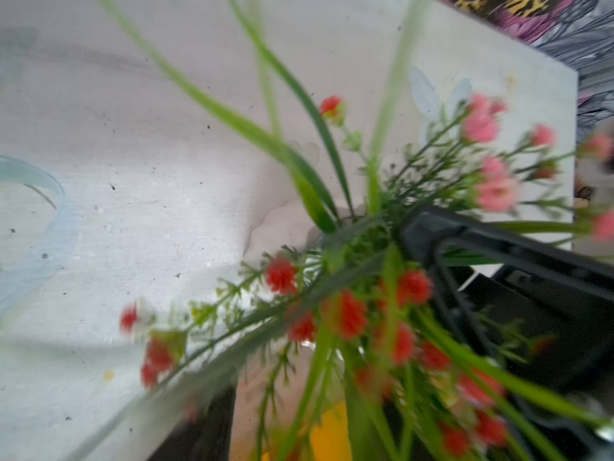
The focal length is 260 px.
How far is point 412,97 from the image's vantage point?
0.847ft

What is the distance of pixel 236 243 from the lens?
0.628ft

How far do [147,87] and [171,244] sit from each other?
0.318 ft

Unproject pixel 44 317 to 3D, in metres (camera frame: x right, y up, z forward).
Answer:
(-0.154, -0.048, 0.144)

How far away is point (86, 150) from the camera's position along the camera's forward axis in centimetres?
14.8

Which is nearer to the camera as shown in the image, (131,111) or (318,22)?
(131,111)

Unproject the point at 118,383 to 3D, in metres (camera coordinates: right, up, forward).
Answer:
(-0.123, -0.093, 0.163)

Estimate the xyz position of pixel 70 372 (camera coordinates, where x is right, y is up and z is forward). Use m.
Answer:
(-0.145, -0.081, 0.152)

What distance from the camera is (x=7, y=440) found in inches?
5.55

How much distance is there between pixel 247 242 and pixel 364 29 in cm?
20.4

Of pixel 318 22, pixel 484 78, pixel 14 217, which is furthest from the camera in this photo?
pixel 484 78

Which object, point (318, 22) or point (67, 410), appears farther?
point (318, 22)

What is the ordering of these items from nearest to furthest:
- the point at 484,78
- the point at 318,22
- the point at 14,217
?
the point at 14,217
the point at 318,22
the point at 484,78

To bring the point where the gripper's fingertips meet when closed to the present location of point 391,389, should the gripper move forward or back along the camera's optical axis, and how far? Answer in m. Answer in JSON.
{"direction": "back", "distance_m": 0.020}

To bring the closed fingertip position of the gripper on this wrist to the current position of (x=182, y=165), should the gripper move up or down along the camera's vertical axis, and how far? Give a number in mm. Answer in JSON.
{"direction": "up", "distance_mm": 90}

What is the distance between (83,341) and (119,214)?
2.99 inches

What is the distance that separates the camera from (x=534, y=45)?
375 millimetres

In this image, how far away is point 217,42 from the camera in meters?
0.178

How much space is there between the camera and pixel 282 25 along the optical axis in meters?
0.197

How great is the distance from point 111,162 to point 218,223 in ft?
0.242

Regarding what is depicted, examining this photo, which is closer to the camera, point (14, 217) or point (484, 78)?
point (14, 217)

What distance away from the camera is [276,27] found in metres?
0.195

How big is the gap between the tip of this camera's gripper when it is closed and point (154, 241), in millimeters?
127

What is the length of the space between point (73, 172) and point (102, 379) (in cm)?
12.2

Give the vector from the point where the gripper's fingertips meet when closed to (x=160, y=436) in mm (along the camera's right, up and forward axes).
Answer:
(-97, -86, 81)

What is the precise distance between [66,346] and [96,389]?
0.105 ft

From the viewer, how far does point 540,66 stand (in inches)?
13.86
